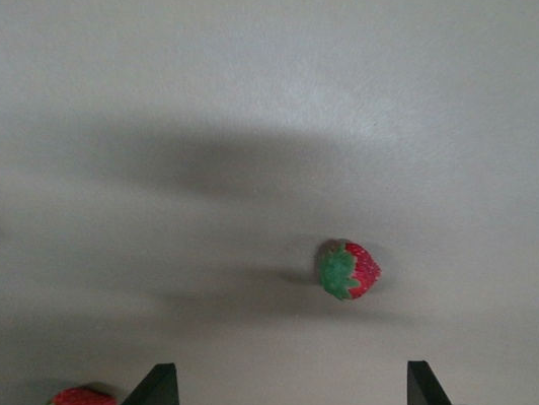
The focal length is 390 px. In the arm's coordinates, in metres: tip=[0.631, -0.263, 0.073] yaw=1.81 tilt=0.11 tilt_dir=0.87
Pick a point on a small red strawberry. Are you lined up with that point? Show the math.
Small red strawberry: pixel (350, 270)
Spot straight below the gripper: (292, 305)
Error right in the image ≈ 0.033 m
Error up in the image ≈ 0.026 m
Image right, in the arm's axes = (cos(yaw), sin(yaw)) = (cos(1.81), sin(1.81)) = (-0.237, 0.972)
Image up, in the arm's axes = (-sin(yaw), cos(yaw)) = (-0.972, -0.237)
Move = error right · image right + error up · image up = 0.033 · (-0.237, 0.972) + 0.026 · (-0.972, -0.237) = (-0.033, 0.026) m
New position = tip + move = (0.631, -0.263) + (-0.033, 0.026) = (0.598, -0.237) m
Distance to move = √((-0.033)² + 0.026²) = 0.042 m
Lined up (within 0.02 m)? 0.042 ≥ 0.02, so no
